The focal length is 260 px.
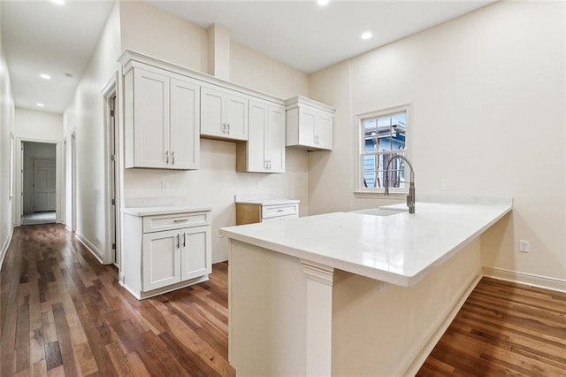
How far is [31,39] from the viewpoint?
149 inches

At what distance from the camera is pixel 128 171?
9.33 ft

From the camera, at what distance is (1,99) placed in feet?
11.9

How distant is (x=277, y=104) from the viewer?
4.10 metres

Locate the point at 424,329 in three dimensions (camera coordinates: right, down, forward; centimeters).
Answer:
(92, 92, 172)

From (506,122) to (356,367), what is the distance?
10.8ft

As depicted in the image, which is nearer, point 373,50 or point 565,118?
point 565,118

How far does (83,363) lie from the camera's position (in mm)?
1613

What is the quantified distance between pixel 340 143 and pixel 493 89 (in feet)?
7.06

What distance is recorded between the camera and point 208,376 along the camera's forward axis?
59.1 inches

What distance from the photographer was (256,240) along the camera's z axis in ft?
4.02

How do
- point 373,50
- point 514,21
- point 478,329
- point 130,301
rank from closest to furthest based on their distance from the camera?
point 478,329
point 130,301
point 514,21
point 373,50

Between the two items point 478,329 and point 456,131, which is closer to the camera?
point 478,329

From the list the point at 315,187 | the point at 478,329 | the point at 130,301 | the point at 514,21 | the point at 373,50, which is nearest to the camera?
the point at 478,329

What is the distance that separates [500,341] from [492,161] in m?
2.08

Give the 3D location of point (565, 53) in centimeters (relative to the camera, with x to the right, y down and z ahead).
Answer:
(284, -136, 265)

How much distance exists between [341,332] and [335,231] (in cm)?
48

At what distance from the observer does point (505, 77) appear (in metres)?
2.99

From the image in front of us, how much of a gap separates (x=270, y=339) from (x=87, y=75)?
5.45 m

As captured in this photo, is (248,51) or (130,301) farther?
(248,51)

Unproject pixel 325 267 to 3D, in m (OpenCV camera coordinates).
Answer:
(0.15, 0.28, 0.94)

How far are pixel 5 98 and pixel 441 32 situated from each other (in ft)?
21.4

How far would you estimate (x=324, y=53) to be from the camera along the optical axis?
14.1 feet
